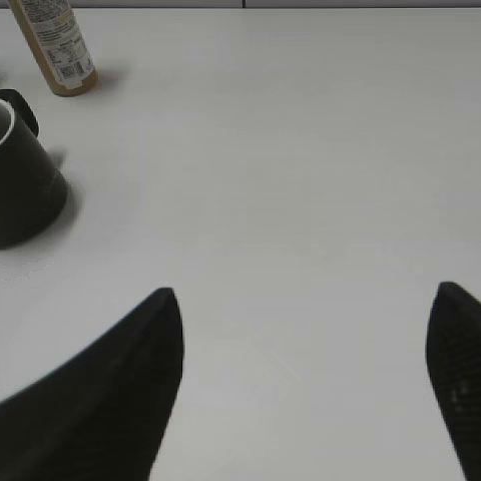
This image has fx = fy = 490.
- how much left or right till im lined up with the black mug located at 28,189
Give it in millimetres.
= left by 207
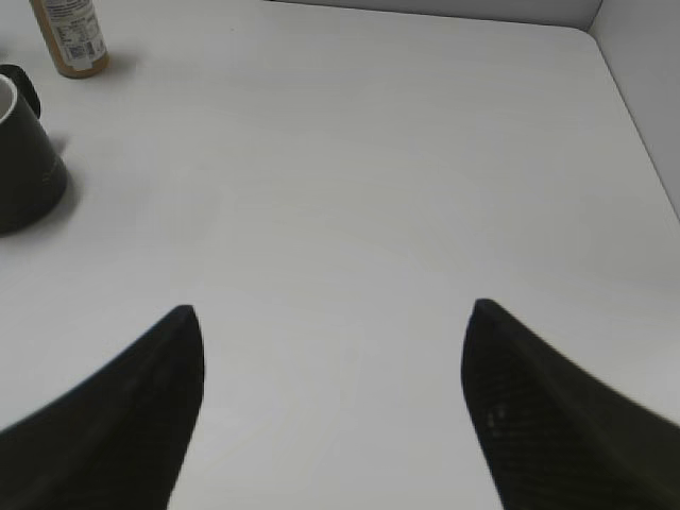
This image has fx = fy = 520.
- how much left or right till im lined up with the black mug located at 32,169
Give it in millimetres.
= left by 211
